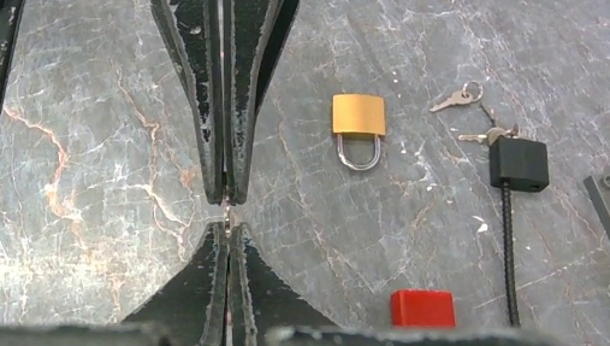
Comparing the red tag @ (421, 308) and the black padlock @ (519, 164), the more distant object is the black padlock.
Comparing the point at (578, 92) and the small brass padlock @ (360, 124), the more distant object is the point at (578, 92).
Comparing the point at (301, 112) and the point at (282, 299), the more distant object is the point at (301, 112).
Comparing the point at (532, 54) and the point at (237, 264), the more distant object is the point at (532, 54).
